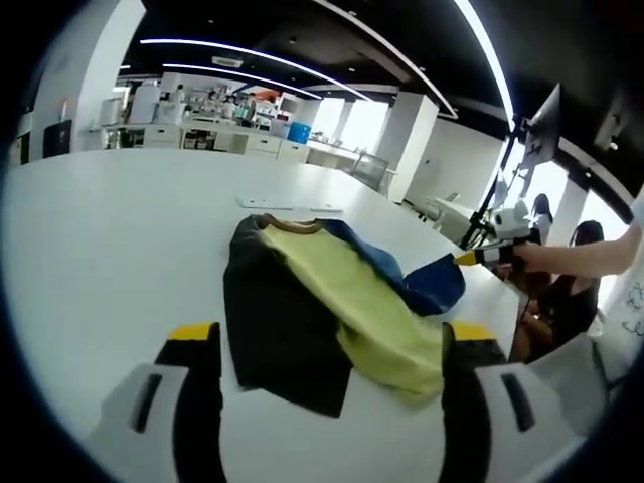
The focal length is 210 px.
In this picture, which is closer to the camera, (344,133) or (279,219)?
(279,219)

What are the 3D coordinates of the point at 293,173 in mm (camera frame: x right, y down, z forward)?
(-152, -261, 843)

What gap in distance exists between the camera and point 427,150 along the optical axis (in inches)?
179.92

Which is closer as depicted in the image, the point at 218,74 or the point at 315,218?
the point at 315,218

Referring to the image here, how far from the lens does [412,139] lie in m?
3.839

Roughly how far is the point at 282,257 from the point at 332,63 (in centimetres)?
524.3

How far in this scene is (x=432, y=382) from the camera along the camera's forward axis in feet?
0.533

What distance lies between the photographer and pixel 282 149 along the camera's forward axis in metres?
2.279

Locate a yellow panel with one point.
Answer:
(357, 307)

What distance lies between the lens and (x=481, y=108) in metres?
2.819

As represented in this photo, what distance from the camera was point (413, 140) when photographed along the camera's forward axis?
3.863m

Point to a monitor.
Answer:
(548, 131)

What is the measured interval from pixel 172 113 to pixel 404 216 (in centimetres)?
228.8

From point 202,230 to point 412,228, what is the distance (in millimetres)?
645

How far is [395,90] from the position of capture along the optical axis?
155.24 inches

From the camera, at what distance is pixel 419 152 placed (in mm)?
4169

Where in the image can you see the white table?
(111,242)

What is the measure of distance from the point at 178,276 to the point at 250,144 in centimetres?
222.3

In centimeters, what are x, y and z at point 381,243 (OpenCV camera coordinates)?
(12.8, 1.6, 51.3)

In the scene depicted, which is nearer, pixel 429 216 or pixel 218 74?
pixel 429 216
